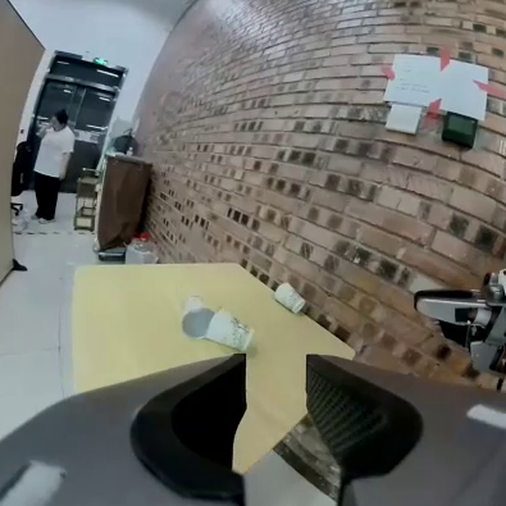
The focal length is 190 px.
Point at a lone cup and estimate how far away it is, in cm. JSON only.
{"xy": [291, 297], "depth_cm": 61.6}
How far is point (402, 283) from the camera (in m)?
0.455
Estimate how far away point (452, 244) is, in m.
0.371
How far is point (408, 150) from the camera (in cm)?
42.0
